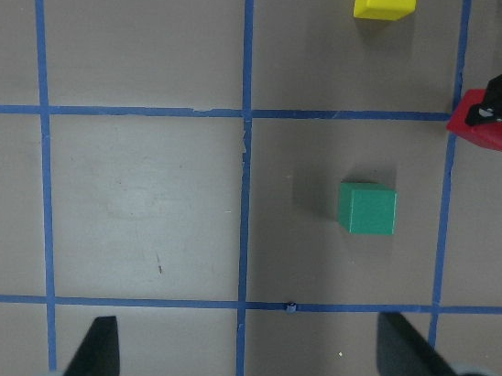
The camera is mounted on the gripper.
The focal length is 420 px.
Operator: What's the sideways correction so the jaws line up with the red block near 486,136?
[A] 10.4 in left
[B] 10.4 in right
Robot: B
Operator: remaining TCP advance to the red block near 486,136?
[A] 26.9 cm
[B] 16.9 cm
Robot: A
